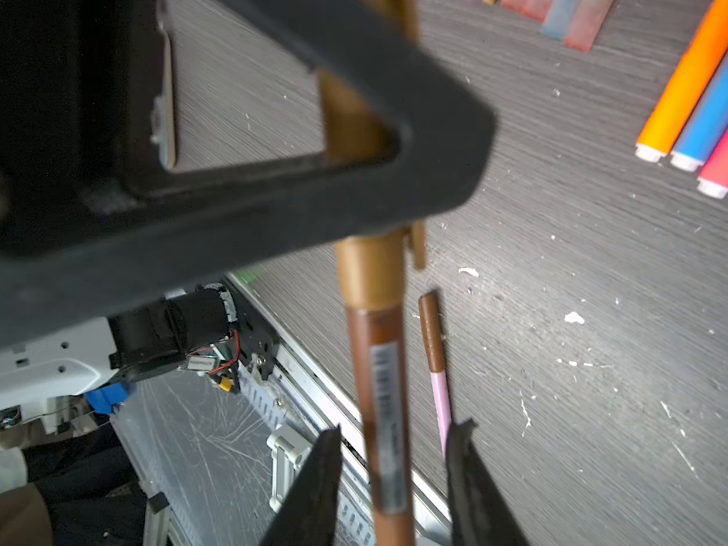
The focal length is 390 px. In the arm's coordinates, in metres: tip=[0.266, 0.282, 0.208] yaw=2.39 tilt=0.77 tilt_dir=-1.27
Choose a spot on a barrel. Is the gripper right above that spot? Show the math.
Barrel: at (388, 476)
Going straight down, the gripper lands at: (393, 448)
Error right in the picture: about 0.006 m
Error up in the picture: about 0.000 m
Picture right, in the arm's axes = (cos(yaw), sin(yaw)) = (cos(2.39), sin(2.39)) = (-0.731, 0.683)
Picture up, in the arm's axes = (-sin(yaw), cos(yaw)) = (-0.683, -0.731)
Move = error right * picture right + error up * picture up = 0.006 * (-0.731, 0.683) + 0.000 * (-0.683, -0.731) = (-0.004, 0.004) m
Target = tip + move = (0.266, 0.282) + (-0.004, 0.004) = (0.262, 0.286) m
Distance to move = sqrt((-0.004)^2 + 0.004^2) = 0.006 m
Lined up (within 0.02 m)? 0.006 < 0.02, so yes
